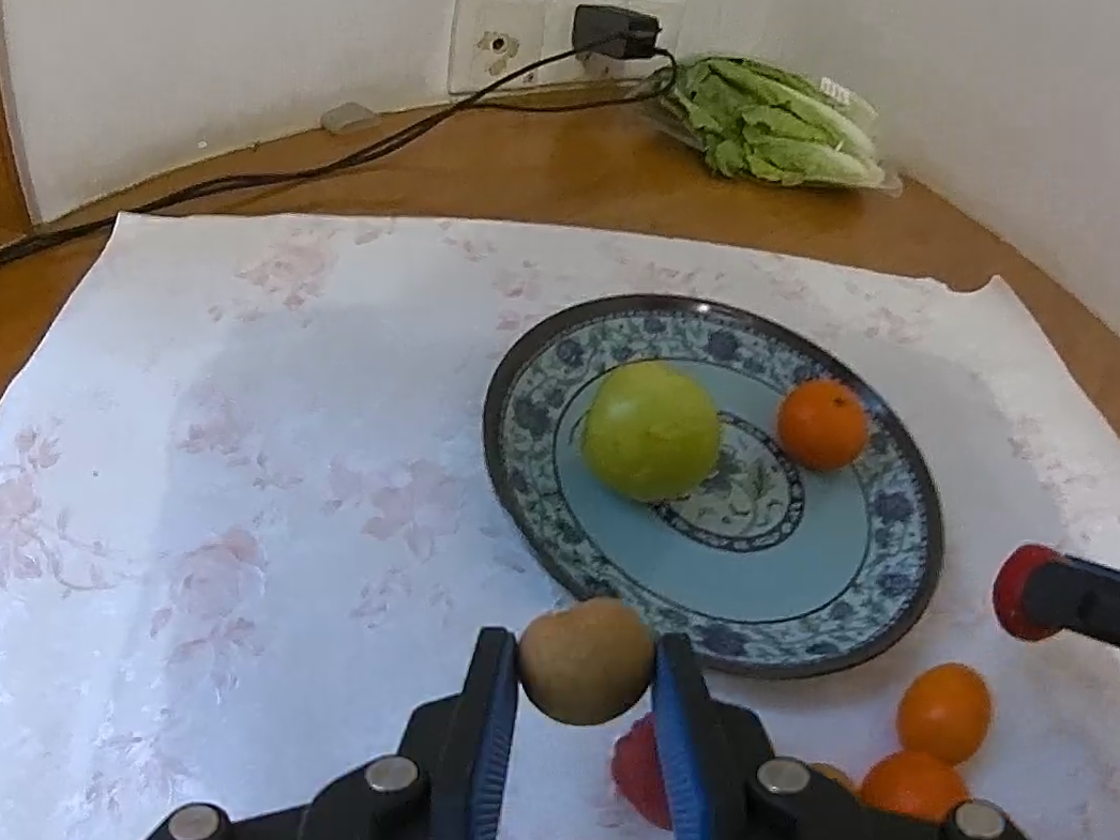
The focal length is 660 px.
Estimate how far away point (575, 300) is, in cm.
29.6
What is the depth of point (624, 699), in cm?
11.3
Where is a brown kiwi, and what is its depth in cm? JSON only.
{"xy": [587, 672], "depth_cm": 10.9}
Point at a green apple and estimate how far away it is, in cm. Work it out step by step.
Location: (651, 430)
Endpoints: (588, 407), (720, 460)
Span in the image = sqrt((720 - 588)**2 + (460 - 407)**2) = 142 px
Real span ~ 4.5 cm
Distance = focal length * real span / span in the image = 660 * 4.5 / 142 = 20.9 cm
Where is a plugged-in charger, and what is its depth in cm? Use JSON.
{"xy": [616, 32], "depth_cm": 44.4}
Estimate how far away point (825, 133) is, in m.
0.448
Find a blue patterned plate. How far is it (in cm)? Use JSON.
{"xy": [818, 580], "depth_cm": 21.1}
